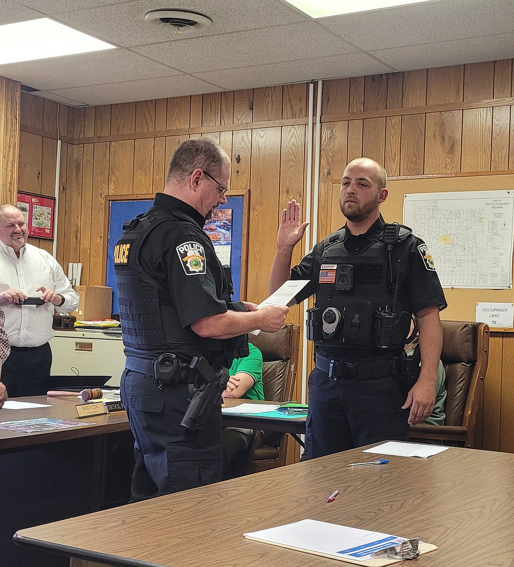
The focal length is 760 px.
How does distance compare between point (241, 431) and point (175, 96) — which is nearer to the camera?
point (241, 431)

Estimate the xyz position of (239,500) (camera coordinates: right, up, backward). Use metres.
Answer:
(-0.04, -0.47, -1.64)

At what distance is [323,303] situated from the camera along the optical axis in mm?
3143

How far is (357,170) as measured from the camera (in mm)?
3145

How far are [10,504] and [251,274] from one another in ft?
10.1

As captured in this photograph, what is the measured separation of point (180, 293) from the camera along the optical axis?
228cm

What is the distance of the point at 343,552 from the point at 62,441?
1789mm

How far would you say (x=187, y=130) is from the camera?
19.5ft

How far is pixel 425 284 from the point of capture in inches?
118

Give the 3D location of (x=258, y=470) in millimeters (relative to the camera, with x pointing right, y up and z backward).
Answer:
(6, -934, -3814)

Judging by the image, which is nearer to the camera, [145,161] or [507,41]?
[507,41]

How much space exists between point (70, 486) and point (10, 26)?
2.91 meters

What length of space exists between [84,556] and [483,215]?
4009 millimetres

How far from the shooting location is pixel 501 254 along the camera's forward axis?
473 centimetres

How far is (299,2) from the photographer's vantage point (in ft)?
13.2

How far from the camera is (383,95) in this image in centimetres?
520

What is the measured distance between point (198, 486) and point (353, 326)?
3.23ft

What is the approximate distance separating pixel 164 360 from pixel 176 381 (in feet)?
0.24

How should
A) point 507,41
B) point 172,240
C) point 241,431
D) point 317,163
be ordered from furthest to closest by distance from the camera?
point 317,163 → point 507,41 → point 241,431 → point 172,240

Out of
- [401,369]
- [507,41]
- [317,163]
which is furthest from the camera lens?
[317,163]

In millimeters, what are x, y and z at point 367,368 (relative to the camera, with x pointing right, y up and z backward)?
(426, -328, -2936)

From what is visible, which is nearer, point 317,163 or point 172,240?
point 172,240

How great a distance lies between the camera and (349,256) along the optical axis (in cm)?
313
